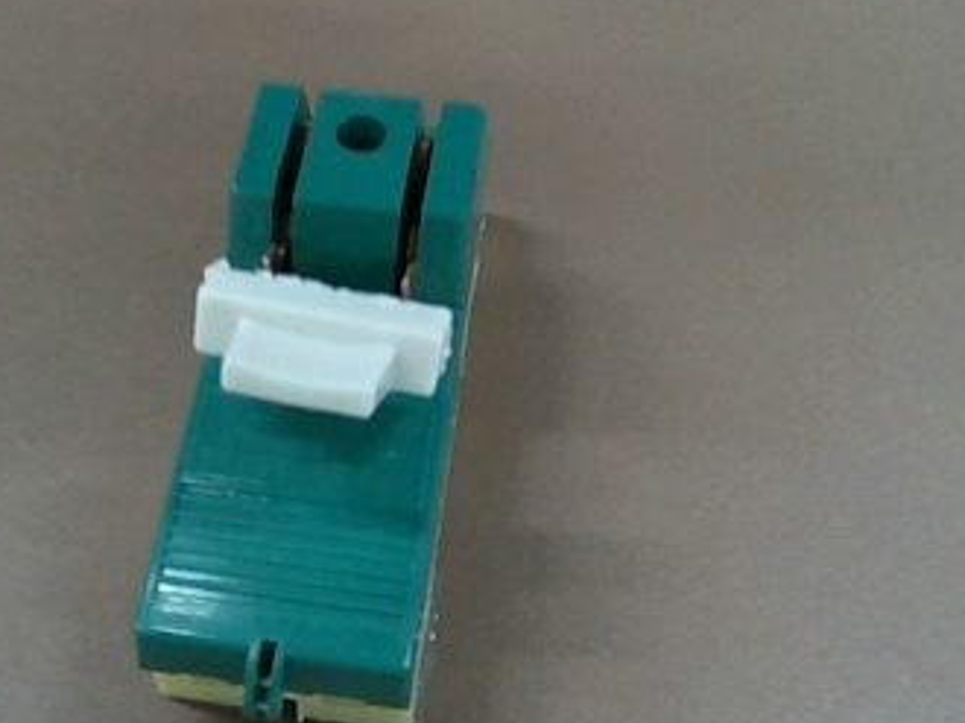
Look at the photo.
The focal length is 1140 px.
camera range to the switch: 18.3 cm.
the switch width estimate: 4.4 cm.
